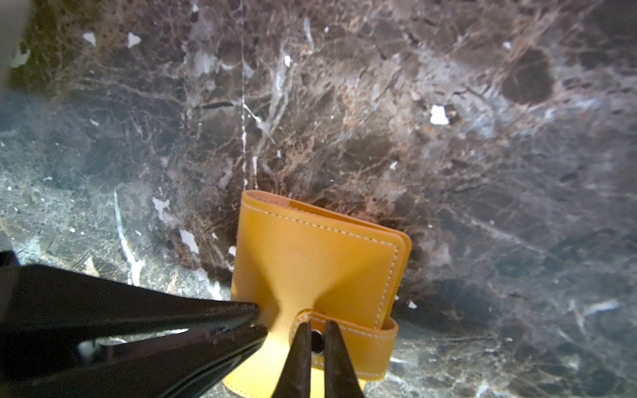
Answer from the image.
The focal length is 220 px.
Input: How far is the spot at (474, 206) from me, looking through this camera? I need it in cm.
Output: 9.2 centimetres
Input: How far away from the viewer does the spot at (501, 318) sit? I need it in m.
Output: 0.098 metres
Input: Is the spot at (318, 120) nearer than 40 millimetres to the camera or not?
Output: no
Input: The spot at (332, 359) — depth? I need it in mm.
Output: 69 millimetres
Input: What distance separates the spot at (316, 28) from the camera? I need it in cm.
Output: 9.2 centimetres
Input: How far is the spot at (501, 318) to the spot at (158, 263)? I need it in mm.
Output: 185 millimetres
